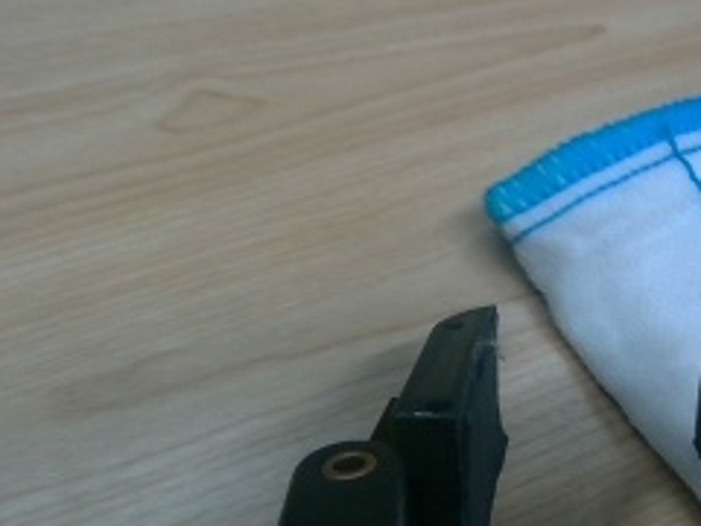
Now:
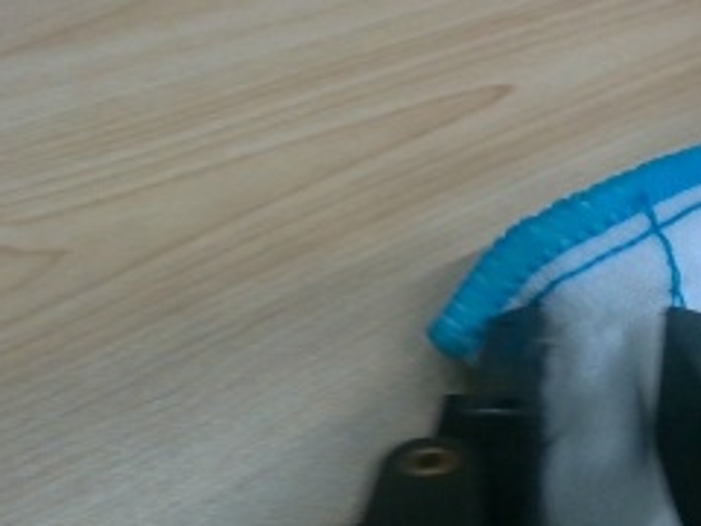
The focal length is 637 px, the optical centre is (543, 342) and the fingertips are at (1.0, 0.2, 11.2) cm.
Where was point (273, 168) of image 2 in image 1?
[422, 61]
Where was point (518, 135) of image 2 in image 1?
[611, 61]
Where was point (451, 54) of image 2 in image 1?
out of view
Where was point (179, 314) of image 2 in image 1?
[355, 151]
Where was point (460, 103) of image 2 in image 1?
[565, 34]
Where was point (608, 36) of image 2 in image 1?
[679, 1]
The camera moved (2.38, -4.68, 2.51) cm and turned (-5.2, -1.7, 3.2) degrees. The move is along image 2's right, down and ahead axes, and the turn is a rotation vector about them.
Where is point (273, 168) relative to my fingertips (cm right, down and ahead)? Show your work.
In image 1: (422, 61)
Lens distortion: small
With the camera's turn undone = (422, 61) rotated by (5.2, 1.7, -3.2) degrees = (419, -2)
Disparity in y = -2 - 168 = -170 px
Pixels from centre = -2 - 342 = -344 px
Depth = (focal length * move down - pixels from centre * move ahead) / disparity = (637 * (-4.68) - (-344) * 2.51) / (-170) = (-2981.16 - (-863.44)) / (-170) = -2117.72 / (-170) = 12.5 cm
Right of the camera = (x - centre x) * depth / focal length = (273 - 543) * 12.5 / 637 = -5.3 cm
Down from the camera = (y - centre y) * depth / focal length = (168 - 342) * 12.5 / 637 = -3.4 cm
Offset = (right, down, depth) - fingertips = (-5.3, -3.4, 12.5) - (1.0, 0.2, 11.2) = (-6.3, -3.6, 1.3) cm
Between the fingers? no
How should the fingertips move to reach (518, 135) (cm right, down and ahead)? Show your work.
In image 1: (611, 61)
Lens distortion: small
With the camera's turn undone = (611, 61) rotated by (5.2, 1.7, -3.2) degrees = (616, -16)
Disparity in y = -16 - 135 = -151 px
Pixels from centre = -16 - 342 = -358 px
Depth = (focal length * move down - pixels from centre * move ahead) / disparity = (637 * (-4.68) - (-358) * 2.51) / (-151) = (-2981.16 - (-898.58)) / (-151) = -2082.58 / (-151) = 13.8 cm
Right of the camera = (x - centre x) * depth / focal length = (518 - 543) * 13.8 / 637 = -0.5 cm
Down from the camera = (y - centre y) * depth / focal length = (135 - 342) * 13.8 / 637 = -4.5 cm
Offset = (right, down, depth) - fingertips = (-0.5, -4.5, 13.8) - (1.0, 0.2, 11.2) = (-1.5, -4.7, 2.6) cm
Between the fingers? no
